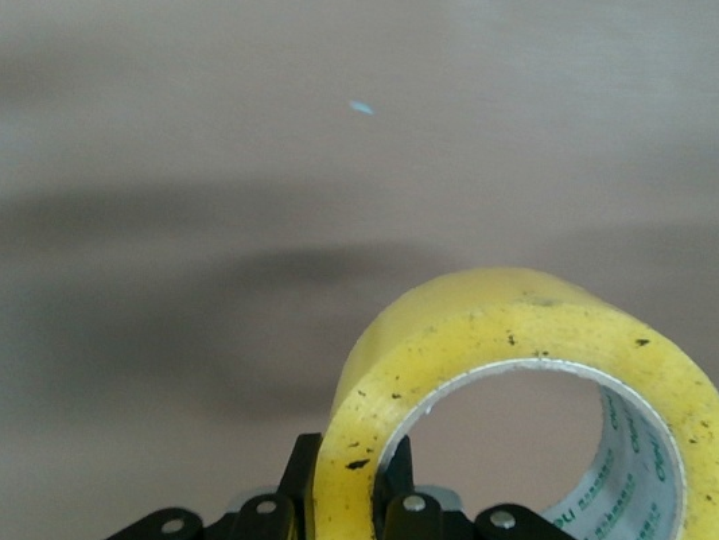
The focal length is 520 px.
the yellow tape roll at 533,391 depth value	34.1 centimetres
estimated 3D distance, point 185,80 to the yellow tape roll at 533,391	29.4 centimetres
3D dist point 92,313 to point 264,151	16.2 centimetres
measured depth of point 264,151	32.0 centimetres
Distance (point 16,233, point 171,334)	11.8 centimetres
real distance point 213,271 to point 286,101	11.7 centimetres
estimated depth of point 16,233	34.8 centimetres
